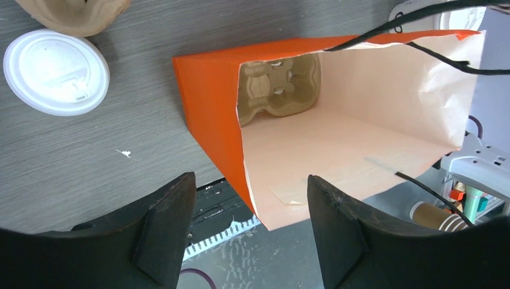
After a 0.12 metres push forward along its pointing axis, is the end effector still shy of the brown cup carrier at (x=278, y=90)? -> yes
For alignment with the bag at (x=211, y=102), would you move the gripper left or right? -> left
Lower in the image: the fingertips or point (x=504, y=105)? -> the fingertips
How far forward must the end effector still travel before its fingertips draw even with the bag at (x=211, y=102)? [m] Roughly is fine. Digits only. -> 0.09
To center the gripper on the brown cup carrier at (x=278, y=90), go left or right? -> right
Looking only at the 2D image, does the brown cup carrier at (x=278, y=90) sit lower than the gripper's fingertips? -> no
